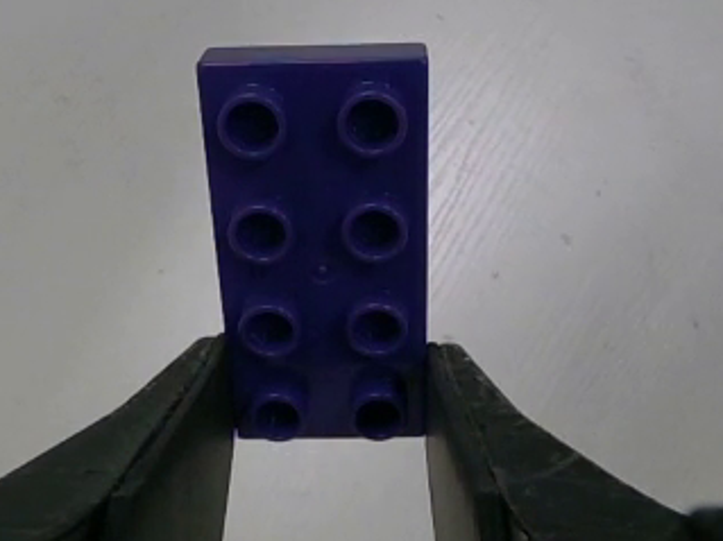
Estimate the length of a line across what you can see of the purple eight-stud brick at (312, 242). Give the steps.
True span ≈ 3.0 cm
Edges: (216, 242), (427, 242)
Apparent span = 427 - 216 = 211 px
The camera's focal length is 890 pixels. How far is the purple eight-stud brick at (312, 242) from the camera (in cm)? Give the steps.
Depth = focal length · true span / apparent span = 890 · 3.0 / 211 = 12.7 cm
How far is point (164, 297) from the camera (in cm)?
39.5
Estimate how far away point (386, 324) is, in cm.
13.5
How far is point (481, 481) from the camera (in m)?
0.086
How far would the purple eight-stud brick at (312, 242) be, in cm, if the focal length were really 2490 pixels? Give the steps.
Depth = focal length · true span / apparent span = 2490 · 3.0 / 211 = 35.4 cm
